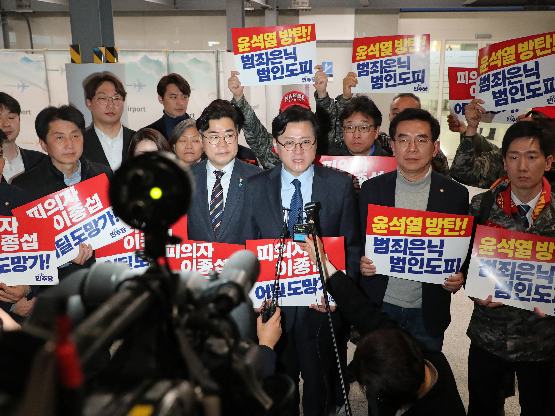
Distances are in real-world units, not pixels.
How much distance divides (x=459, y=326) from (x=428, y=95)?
869cm

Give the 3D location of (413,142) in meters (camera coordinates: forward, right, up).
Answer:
(2.52, 0.75, 0.36)

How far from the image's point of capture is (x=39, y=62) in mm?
7483

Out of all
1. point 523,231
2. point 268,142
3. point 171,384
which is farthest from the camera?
point 268,142

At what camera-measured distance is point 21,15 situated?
10557 mm

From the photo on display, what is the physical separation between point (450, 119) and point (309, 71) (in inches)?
49.3

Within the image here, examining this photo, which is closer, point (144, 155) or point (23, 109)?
point (144, 155)

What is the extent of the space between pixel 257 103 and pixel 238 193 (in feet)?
21.8

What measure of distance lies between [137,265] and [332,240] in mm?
1120

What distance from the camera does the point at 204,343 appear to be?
0.75 m

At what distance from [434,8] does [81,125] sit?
9638 mm

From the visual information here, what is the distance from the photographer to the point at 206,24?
1071 cm

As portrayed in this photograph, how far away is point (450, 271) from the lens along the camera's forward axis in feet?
7.82

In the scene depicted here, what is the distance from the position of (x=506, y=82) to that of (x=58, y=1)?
7675 millimetres

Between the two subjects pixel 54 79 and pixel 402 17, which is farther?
pixel 402 17

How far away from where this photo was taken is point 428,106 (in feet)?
37.3

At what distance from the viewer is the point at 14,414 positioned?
474 mm

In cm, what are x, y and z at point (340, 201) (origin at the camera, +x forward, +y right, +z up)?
(253, 35, 4)

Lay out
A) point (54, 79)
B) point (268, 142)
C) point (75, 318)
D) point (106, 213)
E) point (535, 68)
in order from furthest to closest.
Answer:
point (54, 79), point (268, 142), point (535, 68), point (106, 213), point (75, 318)

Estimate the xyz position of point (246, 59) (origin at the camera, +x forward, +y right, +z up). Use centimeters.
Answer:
(394, -26, 127)

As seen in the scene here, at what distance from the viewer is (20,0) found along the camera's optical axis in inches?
388

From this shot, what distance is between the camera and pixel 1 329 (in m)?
1.01
